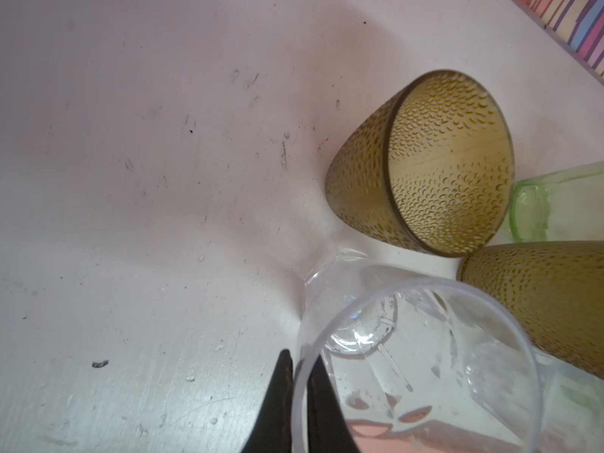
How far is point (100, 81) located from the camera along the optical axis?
128 mm

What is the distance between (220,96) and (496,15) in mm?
262

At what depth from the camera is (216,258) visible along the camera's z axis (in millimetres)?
150

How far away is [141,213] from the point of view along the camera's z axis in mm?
136

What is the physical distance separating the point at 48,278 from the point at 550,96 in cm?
42.6

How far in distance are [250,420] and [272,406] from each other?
0.12 m

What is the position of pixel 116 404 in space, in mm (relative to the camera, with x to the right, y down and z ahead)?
(-99, 88, 134)

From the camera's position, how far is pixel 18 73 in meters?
0.12

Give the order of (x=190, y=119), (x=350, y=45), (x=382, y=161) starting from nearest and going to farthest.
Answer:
(x=382, y=161) → (x=190, y=119) → (x=350, y=45)

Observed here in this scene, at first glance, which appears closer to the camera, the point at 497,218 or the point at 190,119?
the point at 497,218

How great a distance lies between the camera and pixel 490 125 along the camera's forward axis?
0.12m

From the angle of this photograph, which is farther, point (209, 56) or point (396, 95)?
point (209, 56)

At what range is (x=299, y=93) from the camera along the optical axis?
166mm

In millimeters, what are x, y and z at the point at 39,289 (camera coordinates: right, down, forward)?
(-128, 29, 122)

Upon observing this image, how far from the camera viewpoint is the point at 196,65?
0.14m

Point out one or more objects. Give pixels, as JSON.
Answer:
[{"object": "short clear faceted glass", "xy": [416, 353]}]

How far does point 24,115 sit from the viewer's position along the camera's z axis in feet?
0.39

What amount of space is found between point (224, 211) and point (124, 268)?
59 mm
